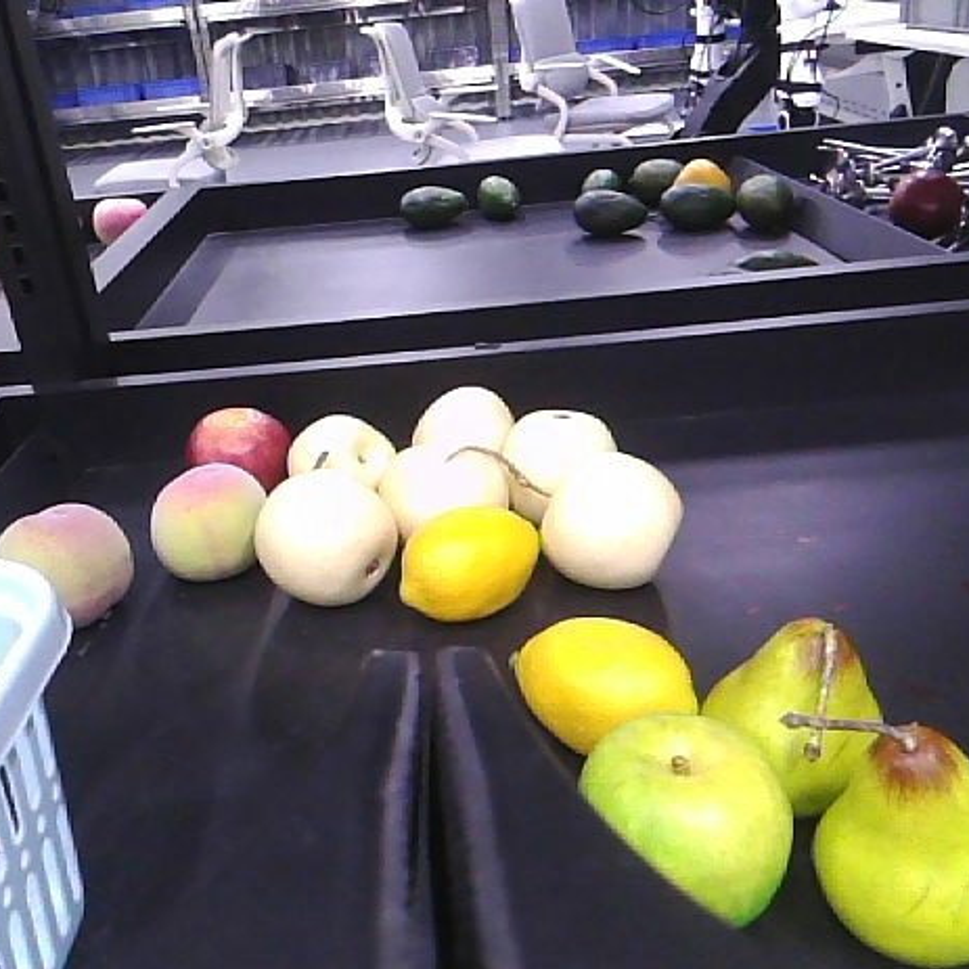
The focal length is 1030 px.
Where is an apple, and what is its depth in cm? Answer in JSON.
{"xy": [683, 785], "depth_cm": 38.4}
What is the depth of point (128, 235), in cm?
134.3
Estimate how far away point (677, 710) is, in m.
0.46
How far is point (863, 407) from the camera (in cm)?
83.1
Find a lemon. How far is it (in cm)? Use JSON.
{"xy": [469, 559], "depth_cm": 58.8}
